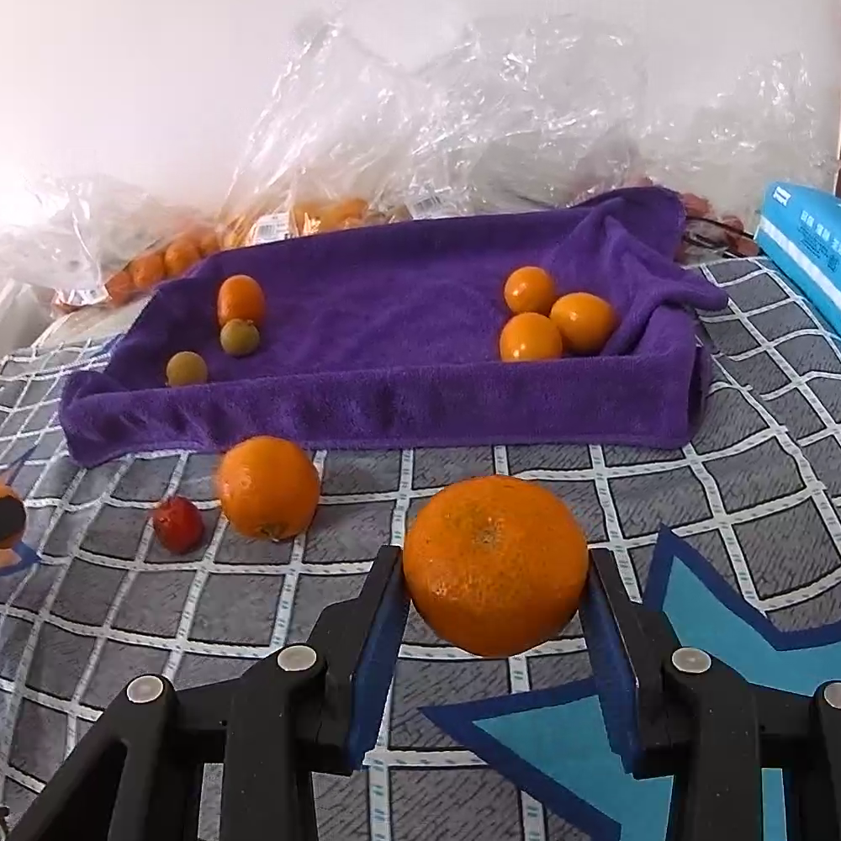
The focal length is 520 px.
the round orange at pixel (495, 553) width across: 0.039 metres
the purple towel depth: 0.299 metres
